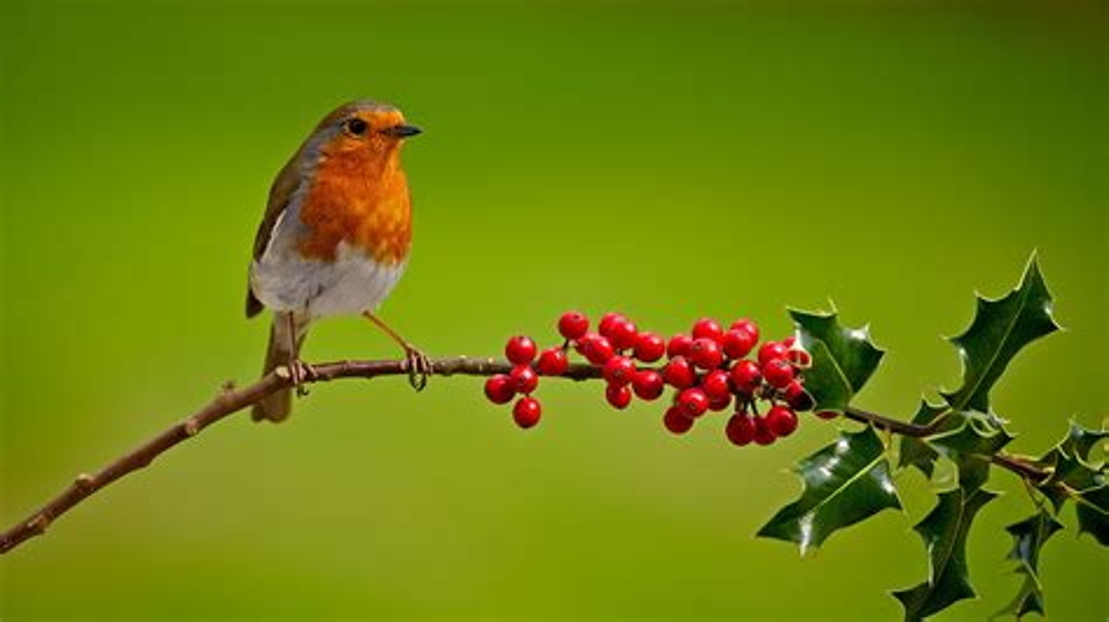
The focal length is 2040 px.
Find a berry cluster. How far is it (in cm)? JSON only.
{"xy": [684, 370], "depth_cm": 75.5}
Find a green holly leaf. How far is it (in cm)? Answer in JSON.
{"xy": [1000, 337], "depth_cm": 74.7}
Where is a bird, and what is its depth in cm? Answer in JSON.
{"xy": [333, 239], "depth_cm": 98.3}
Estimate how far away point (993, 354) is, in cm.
74.2
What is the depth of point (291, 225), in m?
0.982
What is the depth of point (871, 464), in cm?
72.1
